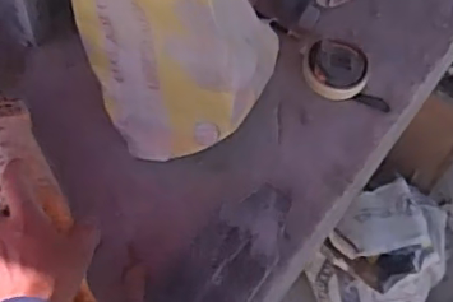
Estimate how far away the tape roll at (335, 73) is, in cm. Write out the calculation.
Endpoints: (302, 70), (369, 70)
Real size ≈ 8.2 cm
Size in pixels = 369 − 302 = 67 px
Focal length ≈ 720 px
Depth = focal length × real size / size in pixels = 720 × 8.2 / 67 = 88.1 cm
